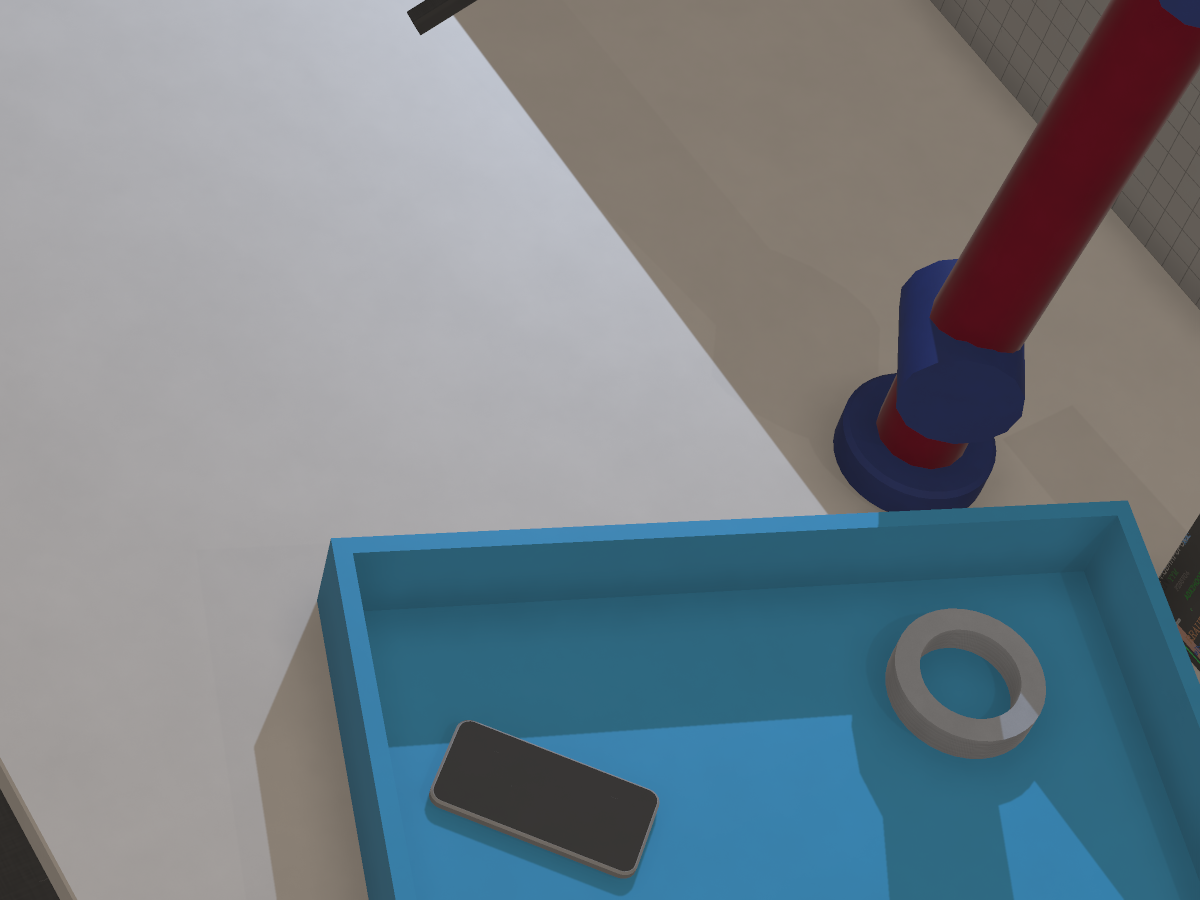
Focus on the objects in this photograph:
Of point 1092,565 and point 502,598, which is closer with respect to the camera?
point 502,598

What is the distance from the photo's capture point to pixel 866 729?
1.911m

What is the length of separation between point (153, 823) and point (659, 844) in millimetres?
338

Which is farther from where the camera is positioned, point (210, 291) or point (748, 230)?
point (748, 230)

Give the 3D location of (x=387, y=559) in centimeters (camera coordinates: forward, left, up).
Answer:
(183.7, 14.5, -7.5)

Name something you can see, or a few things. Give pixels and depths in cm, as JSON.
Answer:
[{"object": "phone", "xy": [545, 799], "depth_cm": 181.1}]

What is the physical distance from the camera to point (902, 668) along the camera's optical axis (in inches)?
75.61

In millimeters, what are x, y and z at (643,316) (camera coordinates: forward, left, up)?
(2112, -34, 105)

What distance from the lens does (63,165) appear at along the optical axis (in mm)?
2082

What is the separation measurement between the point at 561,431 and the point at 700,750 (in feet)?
0.944

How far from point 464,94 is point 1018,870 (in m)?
0.794

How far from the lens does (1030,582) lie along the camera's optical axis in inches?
79.73

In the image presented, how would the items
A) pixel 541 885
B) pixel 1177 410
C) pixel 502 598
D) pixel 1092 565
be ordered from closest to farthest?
1. pixel 541 885
2. pixel 502 598
3. pixel 1092 565
4. pixel 1177 410

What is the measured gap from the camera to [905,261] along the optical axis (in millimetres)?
2210

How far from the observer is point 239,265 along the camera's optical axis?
2.058m

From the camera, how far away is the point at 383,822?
170.0cm

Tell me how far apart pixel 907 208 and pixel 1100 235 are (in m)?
0.170

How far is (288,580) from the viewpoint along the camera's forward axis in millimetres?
1889
